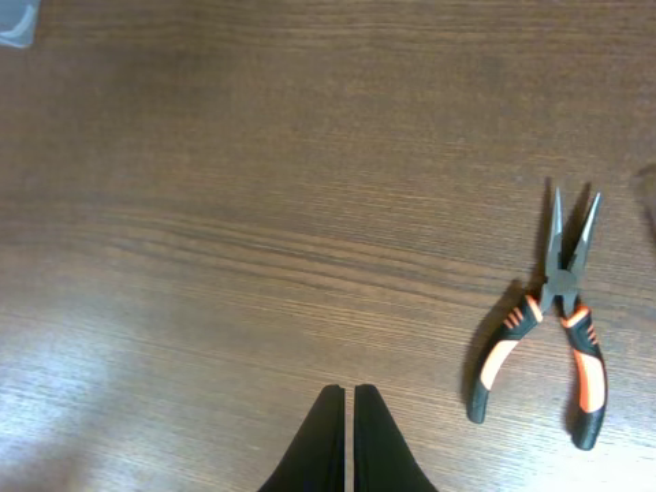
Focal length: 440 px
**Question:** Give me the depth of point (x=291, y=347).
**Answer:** 33.1 cm, roughly.

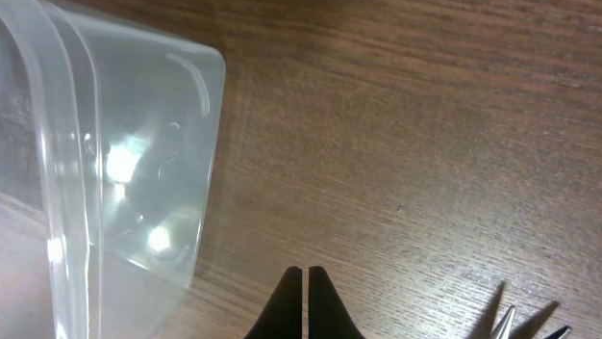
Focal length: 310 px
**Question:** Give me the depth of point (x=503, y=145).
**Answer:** 13.6 cm, roughly.

